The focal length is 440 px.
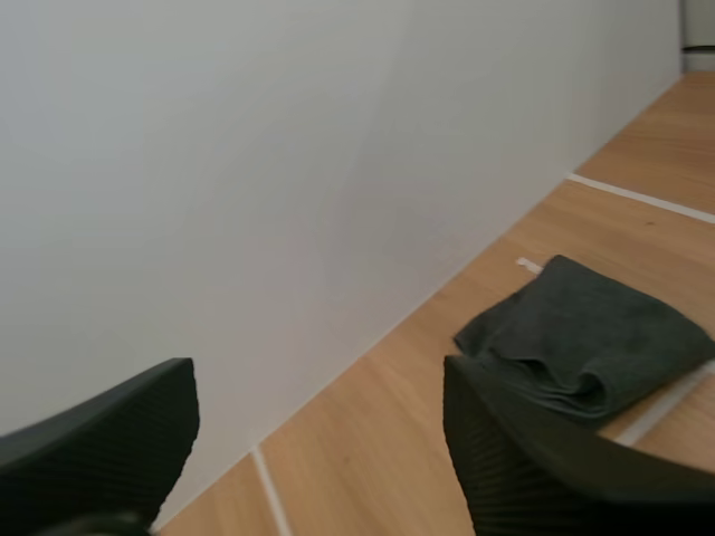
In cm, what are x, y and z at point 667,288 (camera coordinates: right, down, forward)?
(33.6, 2.6, 47.8)

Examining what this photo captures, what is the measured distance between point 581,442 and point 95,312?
474mm

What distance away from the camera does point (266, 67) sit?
40.3cm

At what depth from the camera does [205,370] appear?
1.700ft

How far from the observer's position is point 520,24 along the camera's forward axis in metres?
0.499

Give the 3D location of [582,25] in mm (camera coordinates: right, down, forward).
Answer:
(271, -301, 537)

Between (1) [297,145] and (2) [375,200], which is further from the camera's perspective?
(2) [375,200]

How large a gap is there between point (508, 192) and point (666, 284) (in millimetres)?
222

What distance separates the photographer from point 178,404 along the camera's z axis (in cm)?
10.5

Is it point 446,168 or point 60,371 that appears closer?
point 60,371

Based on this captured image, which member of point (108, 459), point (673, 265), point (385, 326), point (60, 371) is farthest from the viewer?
point (385, 326)

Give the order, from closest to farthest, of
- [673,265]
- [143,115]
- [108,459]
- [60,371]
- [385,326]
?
[108,459], [143,115], [60,371], [673,265], [385,326]

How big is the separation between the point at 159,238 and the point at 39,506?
39.9cm

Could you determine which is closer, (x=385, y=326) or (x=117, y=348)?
(x=117, y=348)

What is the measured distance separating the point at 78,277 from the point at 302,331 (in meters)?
0.253

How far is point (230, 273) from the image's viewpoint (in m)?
0.478

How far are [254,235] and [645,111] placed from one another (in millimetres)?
609

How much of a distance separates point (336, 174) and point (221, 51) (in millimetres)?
165

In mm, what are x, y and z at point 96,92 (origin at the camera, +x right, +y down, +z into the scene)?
(-221, -143, 354)

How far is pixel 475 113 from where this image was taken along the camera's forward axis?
52.5cm

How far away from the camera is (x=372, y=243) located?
0.544 m

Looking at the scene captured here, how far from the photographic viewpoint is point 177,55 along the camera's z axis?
36.8 cm

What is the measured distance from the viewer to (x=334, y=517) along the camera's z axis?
0.493 meters
